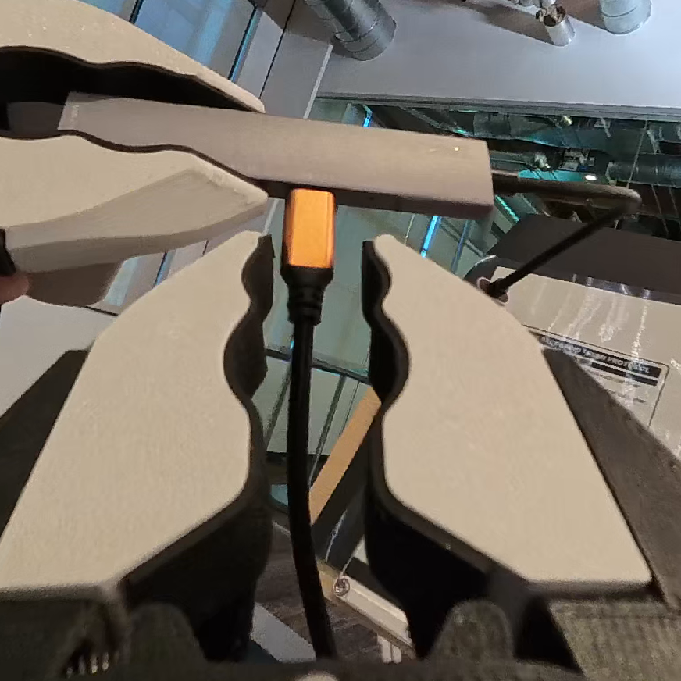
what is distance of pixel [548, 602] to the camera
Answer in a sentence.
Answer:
Looking through the camera, pixel [548, 602] is about 7 cm away.
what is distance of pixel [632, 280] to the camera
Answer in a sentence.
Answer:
Looking through the camera, pixel [632, 280] is about 56 cm away.
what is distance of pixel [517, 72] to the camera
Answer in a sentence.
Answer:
Looking through the camera, pixel [517, 72] is about 303 cm away.
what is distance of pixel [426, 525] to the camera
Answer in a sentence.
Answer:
Looking through the camera, pixel [426, 525] is about 7 cm away.
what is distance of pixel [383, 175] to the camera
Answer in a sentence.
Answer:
Looking through the camera, pixel [383, 175] is about 15 cm away.
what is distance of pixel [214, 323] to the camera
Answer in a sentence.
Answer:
Looking through the camera, pixel [214, 323] is about 10 cm away.
